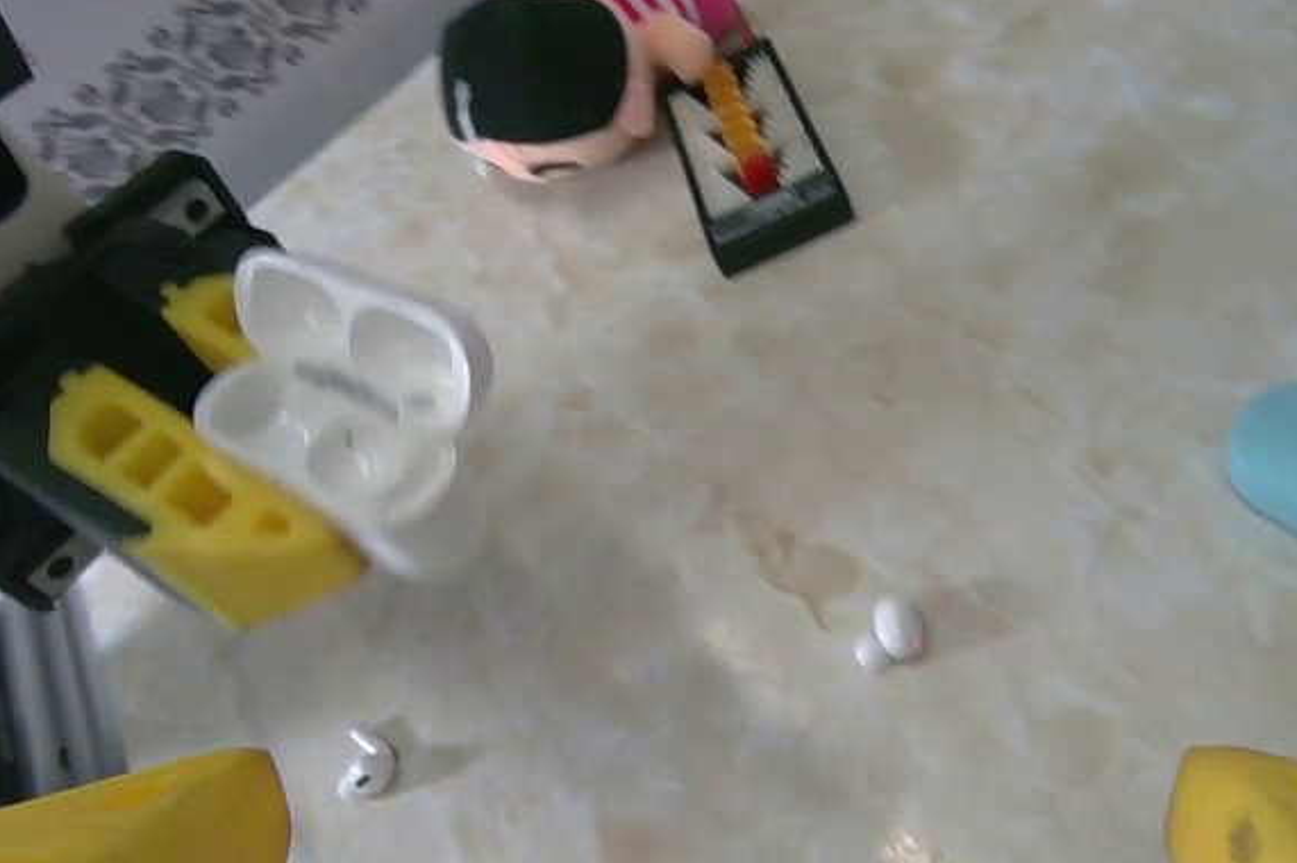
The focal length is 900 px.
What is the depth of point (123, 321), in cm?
19.8
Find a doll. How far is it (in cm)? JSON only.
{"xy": [548, 73], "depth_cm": 42.6}
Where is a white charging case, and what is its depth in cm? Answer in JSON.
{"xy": [366, 384], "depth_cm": 16.4}
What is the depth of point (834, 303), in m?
0.392
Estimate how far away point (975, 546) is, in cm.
31.3
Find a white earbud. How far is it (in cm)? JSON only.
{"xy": [366, 777], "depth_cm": 34.7}
